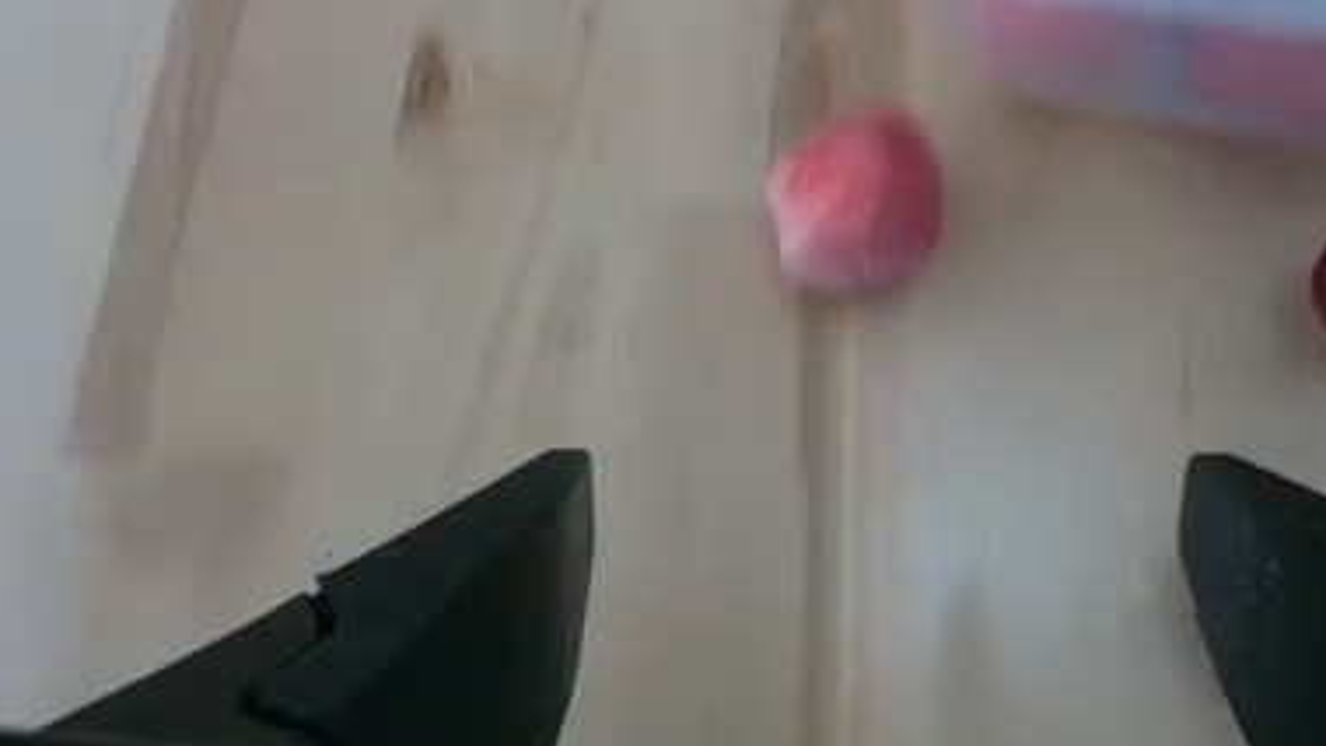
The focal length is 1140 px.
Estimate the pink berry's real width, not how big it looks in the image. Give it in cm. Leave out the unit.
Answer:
2.7
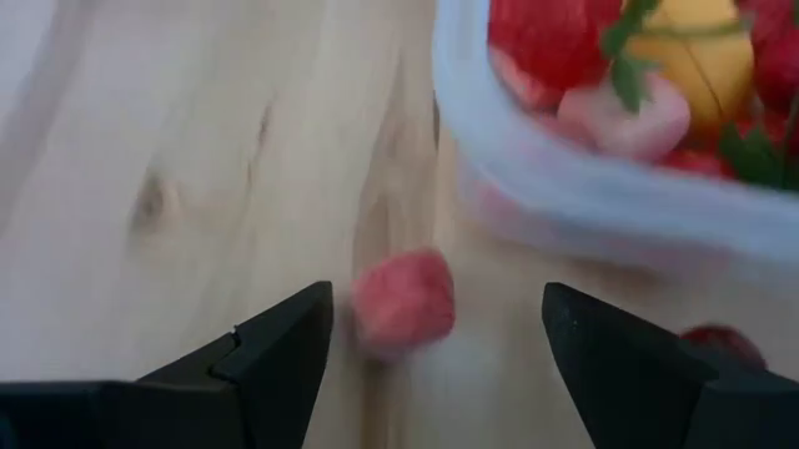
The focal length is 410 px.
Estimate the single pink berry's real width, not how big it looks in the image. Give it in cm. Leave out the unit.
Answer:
2.6
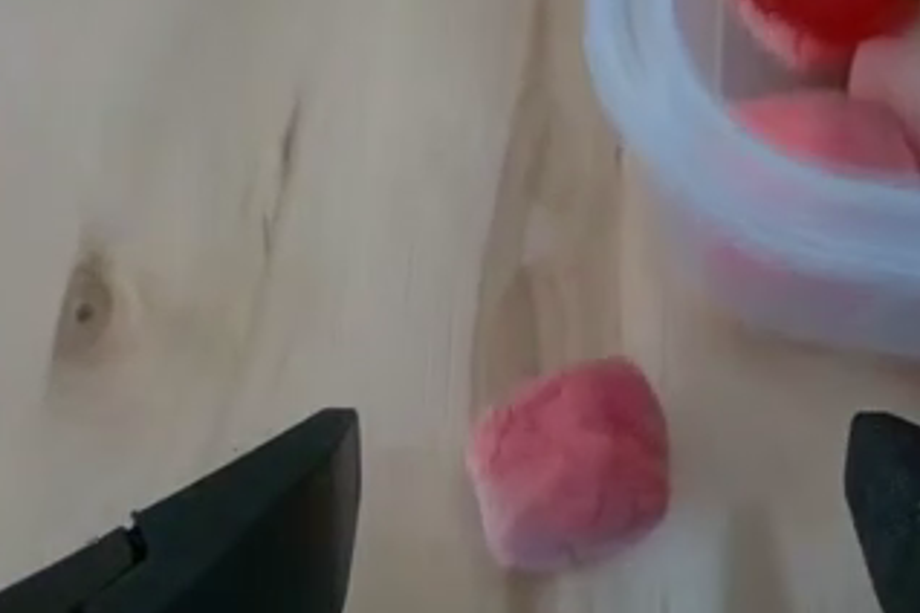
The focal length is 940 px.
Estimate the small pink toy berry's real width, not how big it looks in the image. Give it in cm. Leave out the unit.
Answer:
2.7
